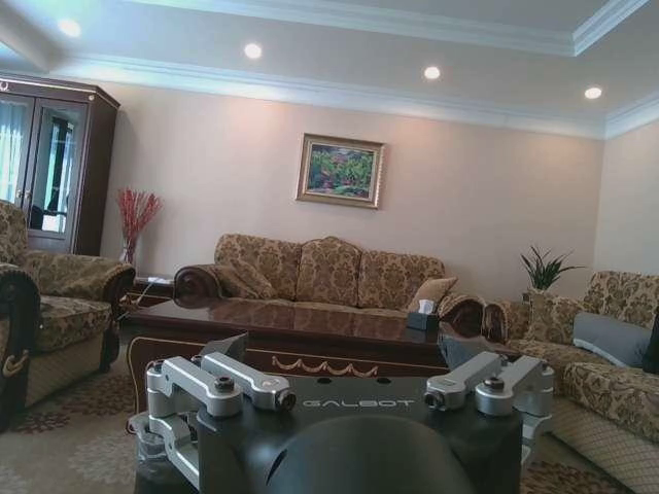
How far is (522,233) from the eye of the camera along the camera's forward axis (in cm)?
384.6

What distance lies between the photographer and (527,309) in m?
2.589

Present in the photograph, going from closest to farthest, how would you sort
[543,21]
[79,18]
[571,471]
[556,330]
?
[571,471] → [556,330] → [543,21] → [79,18]

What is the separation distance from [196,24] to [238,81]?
30.14 inches

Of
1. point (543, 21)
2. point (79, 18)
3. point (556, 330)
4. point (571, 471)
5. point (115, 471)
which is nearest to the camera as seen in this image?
point (115, 471)

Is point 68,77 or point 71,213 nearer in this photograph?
point 71,213

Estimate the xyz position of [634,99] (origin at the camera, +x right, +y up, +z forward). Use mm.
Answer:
(2711, 1310, 3489)

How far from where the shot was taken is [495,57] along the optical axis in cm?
307.8

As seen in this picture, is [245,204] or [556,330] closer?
[556,330]

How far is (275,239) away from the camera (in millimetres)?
3791

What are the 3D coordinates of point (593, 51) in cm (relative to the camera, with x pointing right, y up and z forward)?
(193.3, 141.8, 286.8)

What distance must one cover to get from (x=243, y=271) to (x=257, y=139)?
4.685ft

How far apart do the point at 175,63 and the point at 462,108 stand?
9.025ft

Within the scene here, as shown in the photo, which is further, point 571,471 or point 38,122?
point 38,122

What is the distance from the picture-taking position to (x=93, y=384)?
215.2 cm

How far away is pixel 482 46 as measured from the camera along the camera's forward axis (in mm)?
2956

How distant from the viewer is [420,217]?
383.5 centimetres

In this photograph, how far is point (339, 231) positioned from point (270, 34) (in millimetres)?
1746

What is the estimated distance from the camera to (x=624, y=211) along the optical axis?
3570 millimetres

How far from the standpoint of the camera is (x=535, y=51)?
2.925m

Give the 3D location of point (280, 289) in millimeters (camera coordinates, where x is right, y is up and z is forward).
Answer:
(-373, -345, 3421)

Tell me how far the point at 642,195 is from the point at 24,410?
177.57 inches

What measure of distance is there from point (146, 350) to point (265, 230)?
7.250ft
